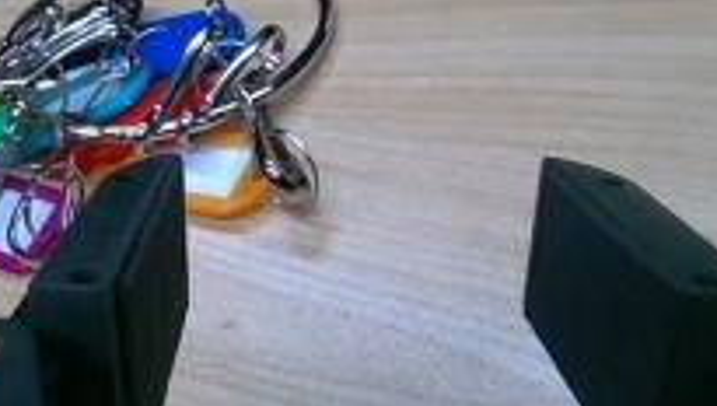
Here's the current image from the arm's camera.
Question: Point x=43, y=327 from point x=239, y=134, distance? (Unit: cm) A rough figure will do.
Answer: 10 centimetres

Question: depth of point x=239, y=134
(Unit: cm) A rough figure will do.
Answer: 17 centimetres

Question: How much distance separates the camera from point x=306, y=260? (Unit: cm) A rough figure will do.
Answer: 15 centimetres

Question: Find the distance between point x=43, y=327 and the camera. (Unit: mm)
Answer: 70 millimetres

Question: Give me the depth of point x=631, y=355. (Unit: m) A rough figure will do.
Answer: 0.08 metres

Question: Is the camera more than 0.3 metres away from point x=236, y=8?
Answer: No

